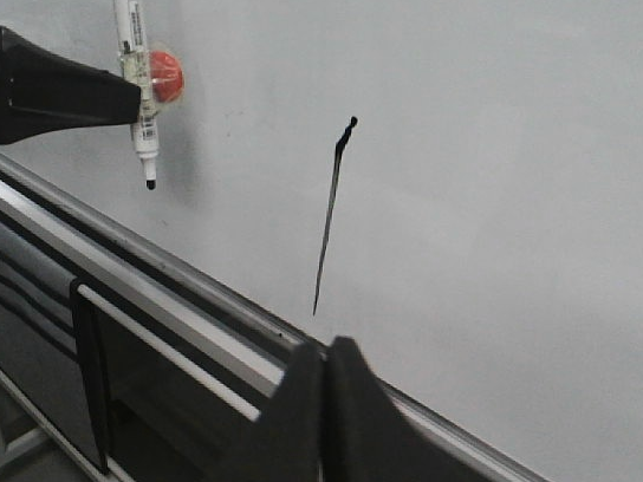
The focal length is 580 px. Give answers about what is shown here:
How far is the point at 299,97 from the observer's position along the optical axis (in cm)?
30.4

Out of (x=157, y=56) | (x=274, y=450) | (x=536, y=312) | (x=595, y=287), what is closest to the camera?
(x=274, y=450)

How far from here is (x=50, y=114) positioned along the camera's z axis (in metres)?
0.293

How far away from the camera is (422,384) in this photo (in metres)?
0.321

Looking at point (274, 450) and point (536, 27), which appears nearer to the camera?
point (274, 450)

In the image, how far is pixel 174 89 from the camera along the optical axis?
326 mm

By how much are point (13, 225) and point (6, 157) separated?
9.5 centimetres

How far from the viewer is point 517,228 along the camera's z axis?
249mm

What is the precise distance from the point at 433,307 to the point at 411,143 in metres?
0.086

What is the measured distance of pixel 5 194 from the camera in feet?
2.046

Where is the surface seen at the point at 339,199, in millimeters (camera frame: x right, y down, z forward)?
(10, -23, 311)

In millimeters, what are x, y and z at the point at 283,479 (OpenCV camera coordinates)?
(-4, 28, 69)

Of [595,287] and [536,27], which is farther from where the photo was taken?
[595,287]

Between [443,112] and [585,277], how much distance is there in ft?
0.297

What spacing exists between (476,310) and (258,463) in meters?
0.222

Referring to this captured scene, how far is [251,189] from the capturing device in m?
0.356

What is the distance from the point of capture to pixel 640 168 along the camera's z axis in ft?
0.684

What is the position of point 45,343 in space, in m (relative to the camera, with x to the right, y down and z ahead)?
(-0.330, 0.122, 0.706)

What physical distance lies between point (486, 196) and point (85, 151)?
1.151ft

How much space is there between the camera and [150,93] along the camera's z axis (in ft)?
1.054

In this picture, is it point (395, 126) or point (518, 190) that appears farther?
point (395, 126)

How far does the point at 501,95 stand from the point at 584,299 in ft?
0.299

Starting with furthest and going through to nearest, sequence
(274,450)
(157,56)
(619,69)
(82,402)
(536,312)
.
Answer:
(82,402) → (157,56) → (536,312) → (619,69) → (274,450)
